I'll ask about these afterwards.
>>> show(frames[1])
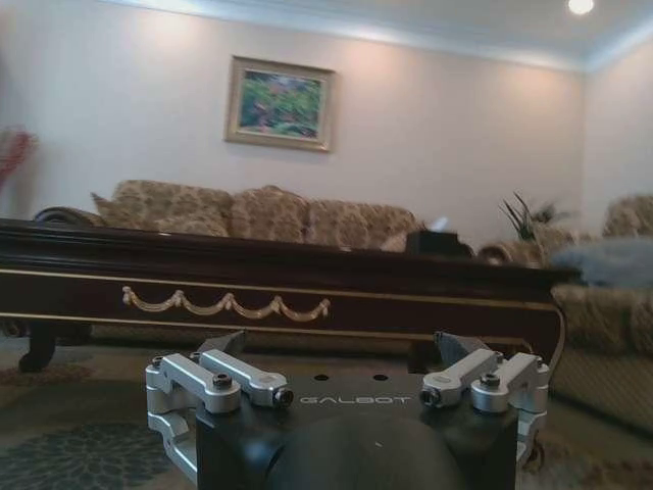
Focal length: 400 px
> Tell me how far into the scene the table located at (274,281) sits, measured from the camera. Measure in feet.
3.0 feet
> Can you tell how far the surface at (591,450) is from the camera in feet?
3.6 feet
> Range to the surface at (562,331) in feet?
3.3 feet
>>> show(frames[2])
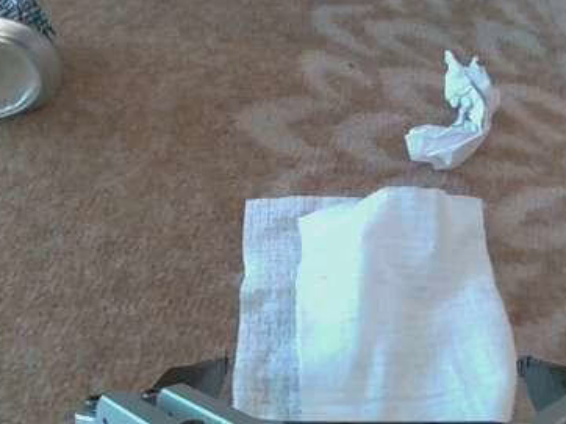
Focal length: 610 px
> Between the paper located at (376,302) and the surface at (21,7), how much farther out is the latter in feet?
0.3 feet
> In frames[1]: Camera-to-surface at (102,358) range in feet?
5.6 feet
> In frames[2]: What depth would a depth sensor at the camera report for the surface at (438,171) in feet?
1.0 feet
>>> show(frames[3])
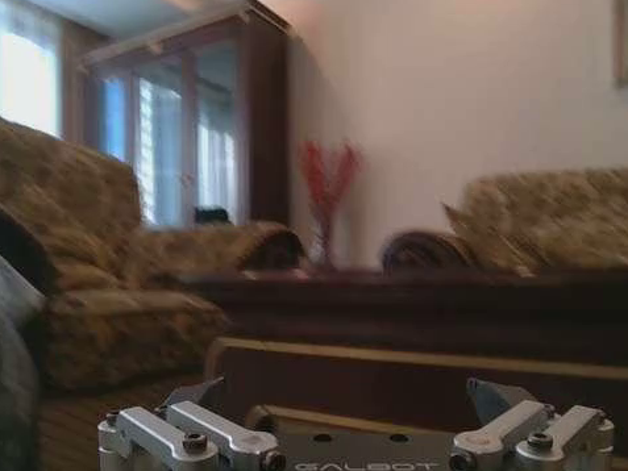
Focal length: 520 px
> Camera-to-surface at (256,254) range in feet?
5.1 feet
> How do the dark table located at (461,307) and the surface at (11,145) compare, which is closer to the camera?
the dark table located at (461,307)
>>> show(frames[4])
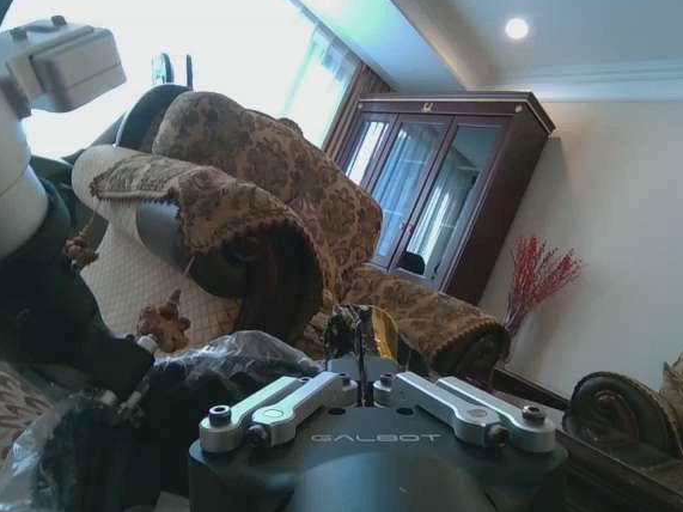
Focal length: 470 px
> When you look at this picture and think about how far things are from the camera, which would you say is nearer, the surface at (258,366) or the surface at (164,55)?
the surface at (258,366)
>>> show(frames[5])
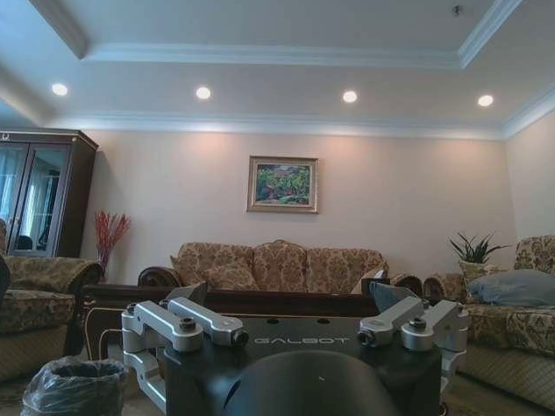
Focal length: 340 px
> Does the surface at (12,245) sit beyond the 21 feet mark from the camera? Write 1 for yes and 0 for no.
0
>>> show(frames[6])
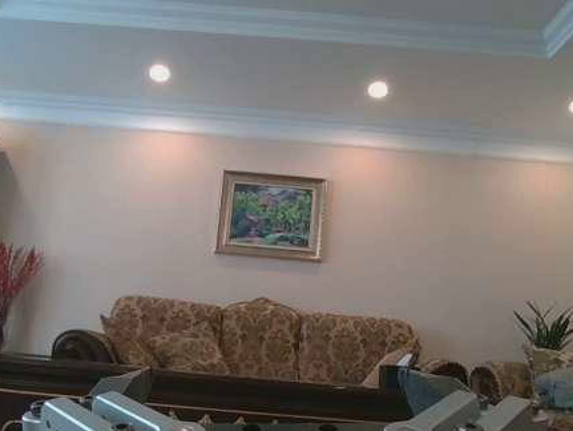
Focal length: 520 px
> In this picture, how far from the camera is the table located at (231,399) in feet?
5.2 feet
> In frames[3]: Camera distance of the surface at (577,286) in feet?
1.6 feet
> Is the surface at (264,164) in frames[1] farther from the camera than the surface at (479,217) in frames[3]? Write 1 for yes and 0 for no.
1
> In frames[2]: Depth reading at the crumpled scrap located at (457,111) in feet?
1.1 feet
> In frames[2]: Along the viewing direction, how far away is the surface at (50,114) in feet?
1.0 feet
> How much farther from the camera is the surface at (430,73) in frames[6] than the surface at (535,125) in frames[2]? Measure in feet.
10.6 feet
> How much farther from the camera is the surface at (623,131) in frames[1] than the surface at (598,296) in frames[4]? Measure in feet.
1.4 feet
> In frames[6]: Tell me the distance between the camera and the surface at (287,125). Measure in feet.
13.7 feet
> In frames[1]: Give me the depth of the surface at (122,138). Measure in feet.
9.4 feet
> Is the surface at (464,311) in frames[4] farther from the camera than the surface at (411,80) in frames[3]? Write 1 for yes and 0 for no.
0
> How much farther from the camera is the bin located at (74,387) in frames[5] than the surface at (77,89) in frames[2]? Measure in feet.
1.9 feet
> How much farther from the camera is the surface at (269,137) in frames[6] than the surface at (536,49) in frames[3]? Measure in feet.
5.3 feet
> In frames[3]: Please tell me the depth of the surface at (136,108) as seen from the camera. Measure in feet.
11.4 feet
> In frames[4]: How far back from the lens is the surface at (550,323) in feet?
8.9 feet
